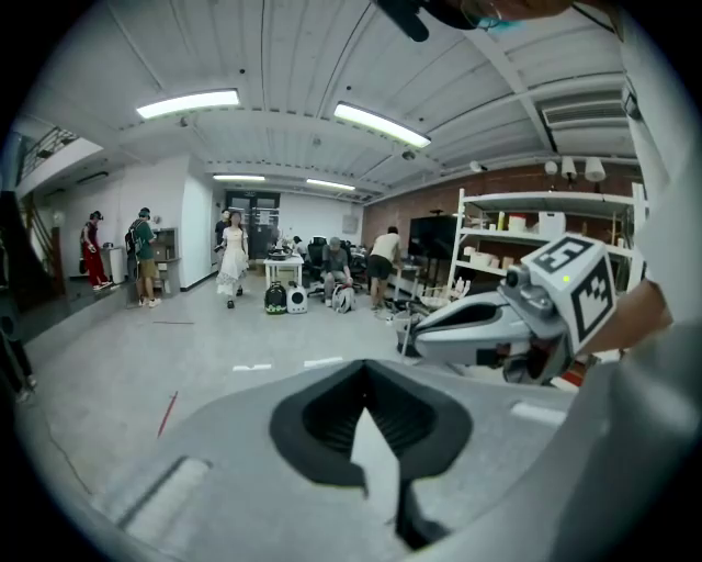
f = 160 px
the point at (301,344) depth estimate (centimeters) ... 169.6
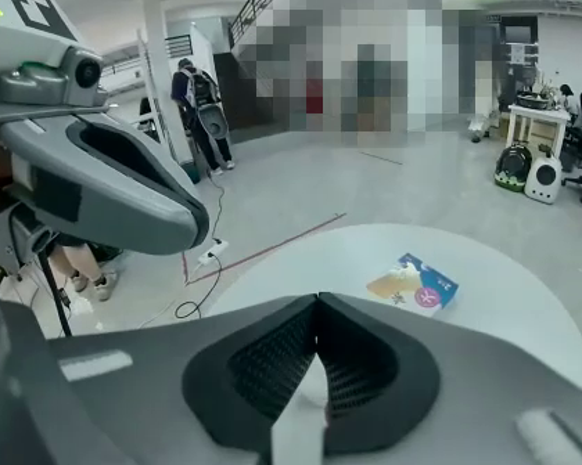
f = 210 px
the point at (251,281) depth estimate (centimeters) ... 33.6
